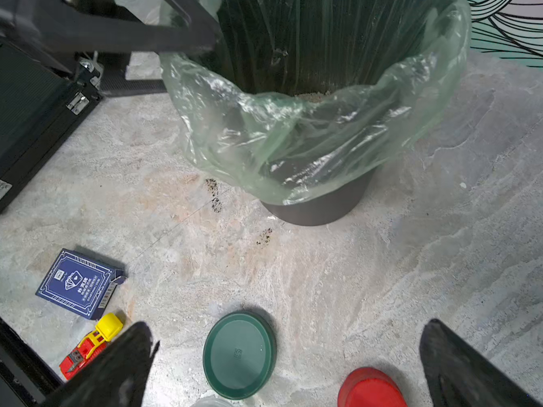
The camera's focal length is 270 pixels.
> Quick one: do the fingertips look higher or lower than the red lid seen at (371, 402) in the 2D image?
Higher
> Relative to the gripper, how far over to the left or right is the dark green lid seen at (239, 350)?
48 mm left
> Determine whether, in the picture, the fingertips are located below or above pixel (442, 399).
Above
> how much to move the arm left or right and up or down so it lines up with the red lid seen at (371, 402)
90 mm right, 221 mm down
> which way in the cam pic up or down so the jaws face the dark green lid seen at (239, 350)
Down
